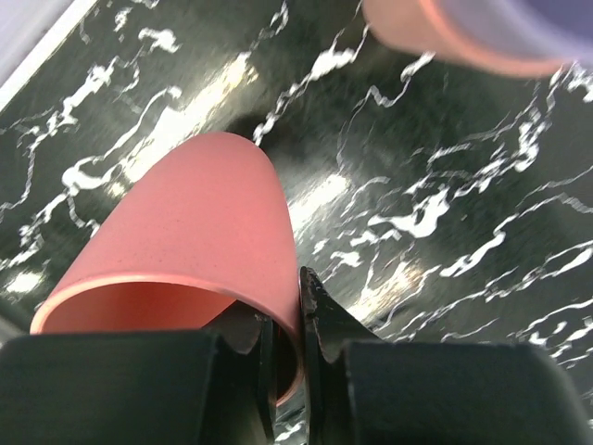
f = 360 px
> Which lies at a shorter distance from the camera: the surface at x=545, y=338 or the surface at x=127, y=137?
surface at x=127, y=137
> Which lies at a shorter distance from the camera: the surface at x=385, y=314 or the surface at x=253, y=20?
surface at x=253, y=20
> Which lies at a shorter distance from the camera: the surface at x=252, y=102 or the surface at x=272, y=339?
surface at x=272, y=339
> Distance of the surface at x=272, y=339 relative to the surface at x=385, y=314 (cm)?
23.6
> For this image, determine the depth of the surface at x=252, y=281. Measure in cm.
8.7
> Estimate the real-world distance between the surface at x=253, y=20 and the surface at x=545, y=338. Measure in cm.
33.5
